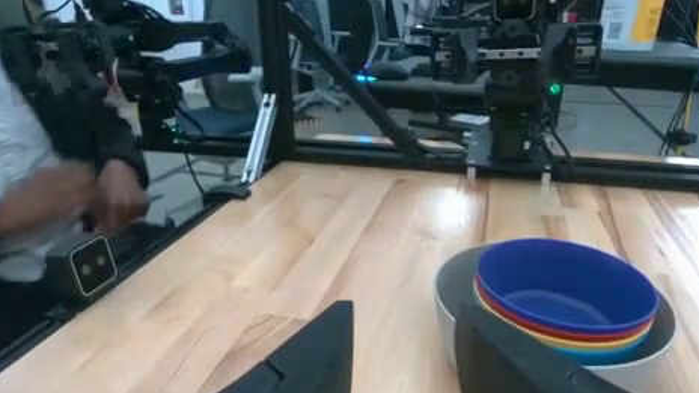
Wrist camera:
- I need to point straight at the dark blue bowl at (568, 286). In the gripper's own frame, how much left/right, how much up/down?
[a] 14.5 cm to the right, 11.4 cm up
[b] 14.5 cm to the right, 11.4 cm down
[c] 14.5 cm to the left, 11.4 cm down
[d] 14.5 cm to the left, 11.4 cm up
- [b]
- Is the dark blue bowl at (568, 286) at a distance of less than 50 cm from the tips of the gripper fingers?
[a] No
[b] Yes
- [b]
